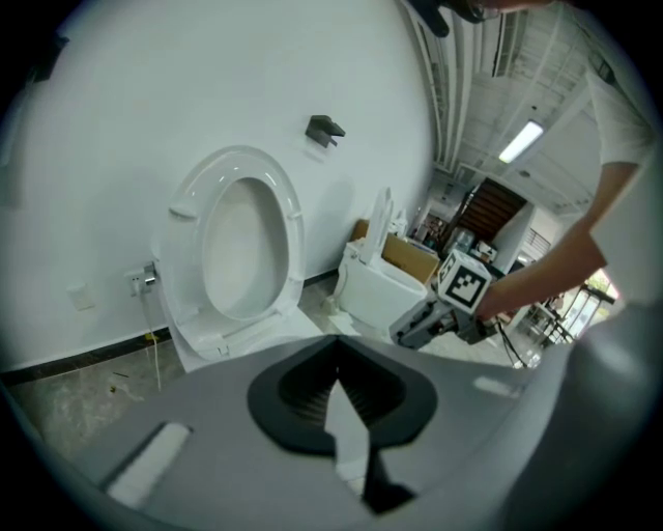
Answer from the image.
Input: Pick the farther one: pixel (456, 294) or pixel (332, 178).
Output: Pixel (332, 178)
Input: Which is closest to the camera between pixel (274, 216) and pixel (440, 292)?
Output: Pixel (440, 292)
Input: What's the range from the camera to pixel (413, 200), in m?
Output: 3.244 m
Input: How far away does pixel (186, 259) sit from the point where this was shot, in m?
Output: 0.208 m
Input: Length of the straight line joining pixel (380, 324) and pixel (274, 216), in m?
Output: 1.106 m
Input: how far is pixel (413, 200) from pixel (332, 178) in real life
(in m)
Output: 3.121 m
